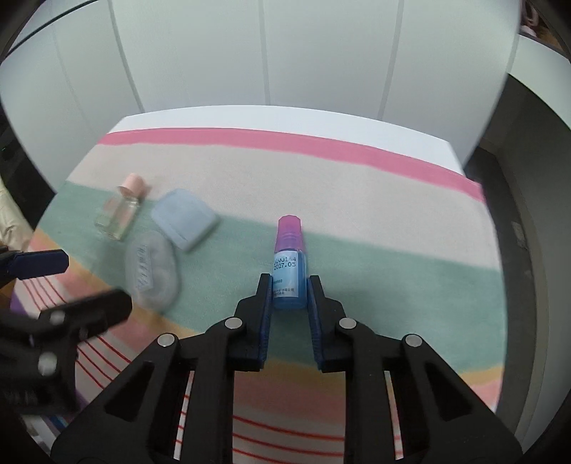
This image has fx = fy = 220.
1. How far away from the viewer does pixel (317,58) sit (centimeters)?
About 61.8 centimeters
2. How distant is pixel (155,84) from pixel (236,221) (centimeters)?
About 125.9 centimeters
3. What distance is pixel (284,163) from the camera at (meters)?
About 0.190 meters
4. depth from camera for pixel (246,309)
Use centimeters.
About 8.6 centimeters
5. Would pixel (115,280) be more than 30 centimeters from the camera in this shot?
No
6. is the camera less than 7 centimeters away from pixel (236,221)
No
